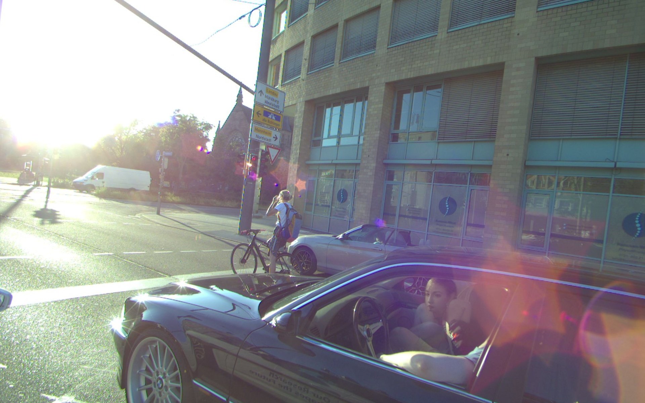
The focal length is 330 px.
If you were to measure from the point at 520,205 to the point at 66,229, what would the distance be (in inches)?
559

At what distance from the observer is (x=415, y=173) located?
48.7 ft

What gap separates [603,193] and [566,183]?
2.48m

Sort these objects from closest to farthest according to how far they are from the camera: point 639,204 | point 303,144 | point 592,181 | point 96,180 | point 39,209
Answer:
point 639,204, point 592,181, point 39,209, point 303,144, point 96,180

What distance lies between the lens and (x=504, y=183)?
11.0m

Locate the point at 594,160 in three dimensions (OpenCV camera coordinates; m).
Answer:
(8.34, -1.48, 10.23)

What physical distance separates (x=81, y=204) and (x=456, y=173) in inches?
778

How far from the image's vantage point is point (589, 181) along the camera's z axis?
11.3 metres

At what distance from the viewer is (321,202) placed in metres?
17.8

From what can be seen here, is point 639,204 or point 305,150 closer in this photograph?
point 639,204

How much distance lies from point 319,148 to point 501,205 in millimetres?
9954

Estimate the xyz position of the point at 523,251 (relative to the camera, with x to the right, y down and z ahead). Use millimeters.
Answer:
(6739, 1314, 11195)

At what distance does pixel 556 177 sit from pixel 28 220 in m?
16.7

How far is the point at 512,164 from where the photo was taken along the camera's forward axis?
428 inches

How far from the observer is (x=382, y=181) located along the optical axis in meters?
14.7

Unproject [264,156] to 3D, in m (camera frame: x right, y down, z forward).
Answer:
(-4.21, -3.67, 23.30)

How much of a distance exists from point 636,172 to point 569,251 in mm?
2805

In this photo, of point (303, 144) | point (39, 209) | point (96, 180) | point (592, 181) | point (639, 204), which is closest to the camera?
point (639, 204)

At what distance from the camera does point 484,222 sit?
1203cm

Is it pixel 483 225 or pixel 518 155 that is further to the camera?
pixel 483 225

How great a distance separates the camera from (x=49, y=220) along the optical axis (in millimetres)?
10894

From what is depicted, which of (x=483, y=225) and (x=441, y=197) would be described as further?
(x=441, y=197)

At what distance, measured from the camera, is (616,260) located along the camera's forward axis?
982 centimetres
